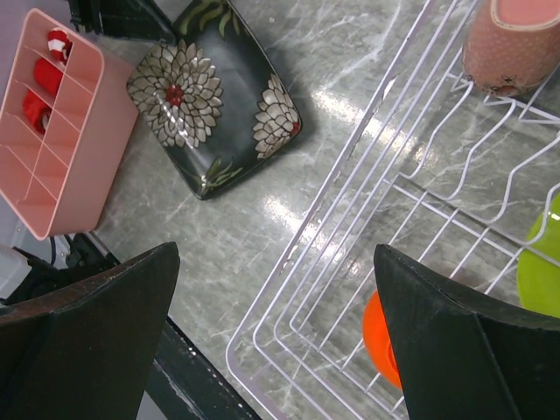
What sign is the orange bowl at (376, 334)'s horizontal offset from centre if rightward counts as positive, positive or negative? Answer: positive
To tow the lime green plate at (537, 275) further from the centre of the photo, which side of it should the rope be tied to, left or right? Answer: right
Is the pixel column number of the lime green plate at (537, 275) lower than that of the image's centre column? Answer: no
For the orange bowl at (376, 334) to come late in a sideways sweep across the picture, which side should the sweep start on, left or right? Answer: left
